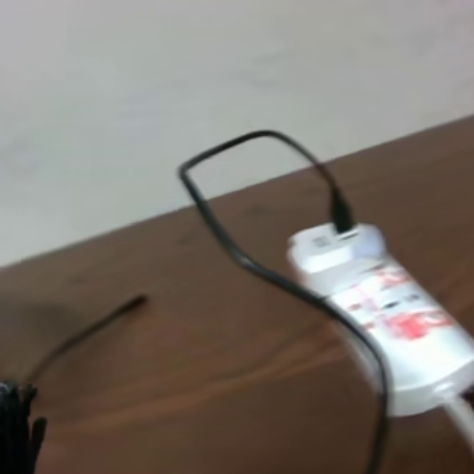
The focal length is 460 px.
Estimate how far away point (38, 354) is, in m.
0.42
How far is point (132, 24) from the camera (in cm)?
51.4
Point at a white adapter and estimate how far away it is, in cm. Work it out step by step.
Position in the image: (347, 267)
Edges: (330, 224), (448, 400)
Apparent span = √((448 − 330)² + (400 − 224)²) = 212 px
Actual span ≈ 15.0 cm
Depth = focal length × actual span ÷ apparent span = 460 × 15.0 ÷ 212 = 32.5 cm
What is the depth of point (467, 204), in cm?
44.4
